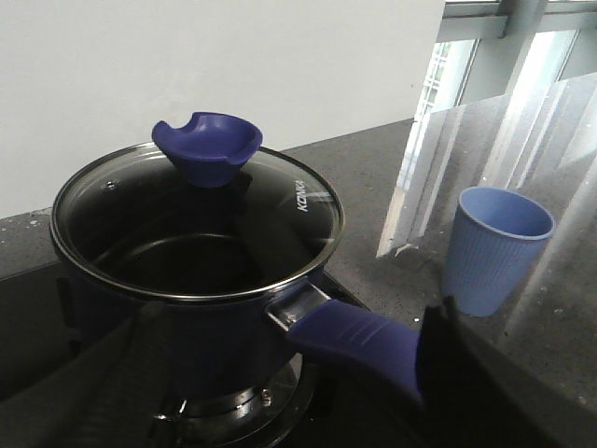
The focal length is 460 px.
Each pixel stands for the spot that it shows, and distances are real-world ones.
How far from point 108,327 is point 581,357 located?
40.0 cm

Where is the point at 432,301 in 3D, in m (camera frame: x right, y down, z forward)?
(0.130, 0.093, 0.450)

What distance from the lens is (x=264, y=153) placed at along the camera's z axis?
1.111ft

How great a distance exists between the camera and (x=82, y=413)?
67 mm

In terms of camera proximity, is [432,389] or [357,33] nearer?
[432,389]

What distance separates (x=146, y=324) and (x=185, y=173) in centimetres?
16.5

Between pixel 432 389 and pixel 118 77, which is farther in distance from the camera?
pixel 118 77

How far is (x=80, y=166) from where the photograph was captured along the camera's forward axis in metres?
0.486

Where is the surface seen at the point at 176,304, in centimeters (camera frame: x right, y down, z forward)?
(-5.6, 4.6, 21.3)

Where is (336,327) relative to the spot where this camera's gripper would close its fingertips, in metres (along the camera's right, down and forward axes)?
(0.018, 0.024, 0.099)

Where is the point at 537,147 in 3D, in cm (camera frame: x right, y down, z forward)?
(41.8, -10.1, 81.3)

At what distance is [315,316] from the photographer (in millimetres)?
228

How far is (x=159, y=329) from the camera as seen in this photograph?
10.0 centimetres

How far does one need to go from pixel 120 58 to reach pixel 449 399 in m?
0.456

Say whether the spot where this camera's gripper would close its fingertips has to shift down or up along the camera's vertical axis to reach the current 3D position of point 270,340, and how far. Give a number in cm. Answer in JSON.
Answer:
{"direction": "down", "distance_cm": 3.9}

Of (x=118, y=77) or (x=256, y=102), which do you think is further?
(x=256, y=102)

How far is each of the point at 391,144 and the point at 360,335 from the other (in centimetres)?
56.4

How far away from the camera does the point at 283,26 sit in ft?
1.855

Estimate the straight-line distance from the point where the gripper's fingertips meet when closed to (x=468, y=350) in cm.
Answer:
4.3

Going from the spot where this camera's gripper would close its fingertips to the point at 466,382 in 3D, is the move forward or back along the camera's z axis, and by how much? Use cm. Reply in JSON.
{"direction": "back", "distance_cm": 2.7}

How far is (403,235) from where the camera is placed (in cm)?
54.0

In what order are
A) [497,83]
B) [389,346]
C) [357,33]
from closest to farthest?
[389,346] < [357,33] < [497,83]

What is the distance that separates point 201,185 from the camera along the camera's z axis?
0.855 feet

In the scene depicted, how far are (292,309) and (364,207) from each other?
14.01 inches

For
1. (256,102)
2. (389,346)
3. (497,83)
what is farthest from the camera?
(497,83)

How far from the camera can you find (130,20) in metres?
0.448

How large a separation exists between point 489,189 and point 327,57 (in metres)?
0.313
